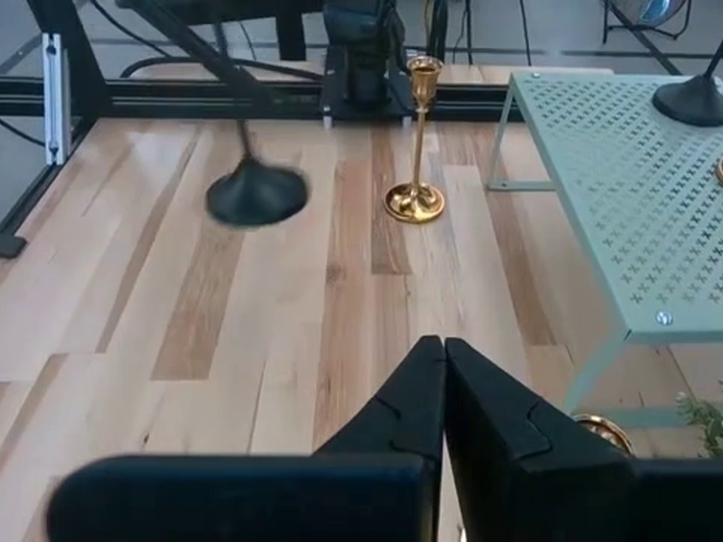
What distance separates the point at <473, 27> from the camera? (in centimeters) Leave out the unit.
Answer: 303.3
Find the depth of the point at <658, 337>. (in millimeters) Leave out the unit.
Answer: 258
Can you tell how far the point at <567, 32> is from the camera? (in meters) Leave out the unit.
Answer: 2.974
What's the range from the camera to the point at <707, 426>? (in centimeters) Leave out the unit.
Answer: 23.9
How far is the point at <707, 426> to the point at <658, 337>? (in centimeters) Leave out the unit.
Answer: 5.0
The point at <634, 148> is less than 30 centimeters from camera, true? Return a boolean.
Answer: False
